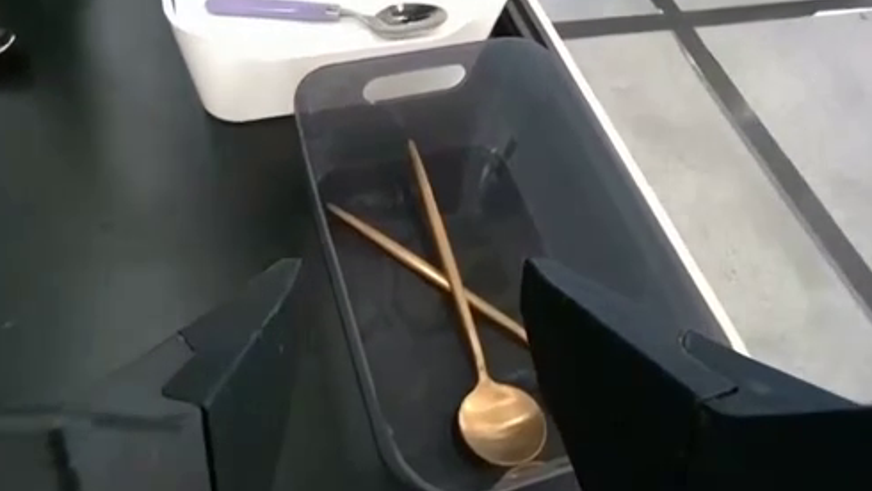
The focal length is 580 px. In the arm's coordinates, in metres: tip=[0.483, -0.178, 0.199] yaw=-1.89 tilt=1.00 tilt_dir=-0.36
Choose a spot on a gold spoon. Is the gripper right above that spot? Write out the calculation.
Gold spoon: at (500, 410)
Where the gripper would land: (364, 481)
Gap right in the image: about 0.061 m
Gap up in the image: about 0.028 m
Image right, in the arm's axes = (cos(yaw), sin(yaw)) = (cos(-1.89), sin(-1.89)) = (-0.314, -0.949)
Image up, in the arm's axes = (-sin(yaw), cos(yaw)) = (0.949, -0.314)
Move = gap right * image right + gap up * image up = 0.061 * (-0.314, -0.949) + 0.028 * (0.949, -0.314) = (0.007, -0.067) m
New position = tip + move = (0.483, -0.178) + (0.007, -0.067) = (0.490, -0.245) m
Length of the move = sqrt(0.007^2 + (-0.067)^2) = 0.067 m
Lined up (within 0.02 m)? 0.067 >= 0.02, so no
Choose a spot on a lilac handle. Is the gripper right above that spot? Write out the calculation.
Lilac handle: at (223, 6)
Where the gripper would land: (364, 481)
Gap right in the image: about -0.106 m
Gap up in the image: about 0.295 m
Image right, in the arm's axes = (cos(yaw), sin(yaw)) = (cos(-1.89), sin(-1.89)) = (-0.314, -0.949)
Image up, in the arm's axes = (-sin(yaw), cos(yaw)) = (0.949, -0.314)
Move = gap right * image right + gap up * image up = -0.106 * (-0.314, -0.949) + 0.295 * (0.949, -0.314) = (0.313, 0.008) m
New position = tip + move = (0.483, -0.178) + (0.313, 0.008) = (0.796, -0.170) m
Length of the move = sqrt(0.313^2 + 0.008^2) = 0.313 m
Lined up (within 0.02 m)? 0.313 >= 0.02, so no
